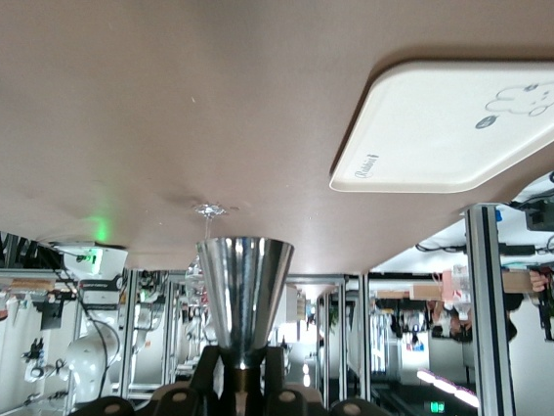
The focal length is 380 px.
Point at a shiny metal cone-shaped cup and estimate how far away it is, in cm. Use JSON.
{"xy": [244, 268], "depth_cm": 14.7}
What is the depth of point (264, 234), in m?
1.013
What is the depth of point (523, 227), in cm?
90.3
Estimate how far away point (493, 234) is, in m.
0.671
